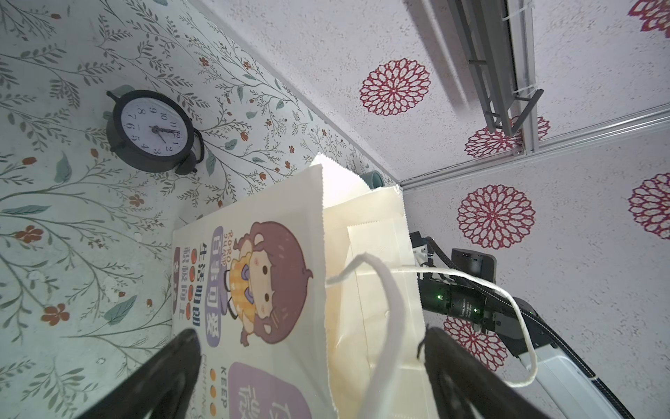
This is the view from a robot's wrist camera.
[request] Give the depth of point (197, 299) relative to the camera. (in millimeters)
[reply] 220 mm
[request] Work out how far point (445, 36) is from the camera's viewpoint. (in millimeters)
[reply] 470 mm
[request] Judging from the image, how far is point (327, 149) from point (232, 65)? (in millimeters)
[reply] 280 mm
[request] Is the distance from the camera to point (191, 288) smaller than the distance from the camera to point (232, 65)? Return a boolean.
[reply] true
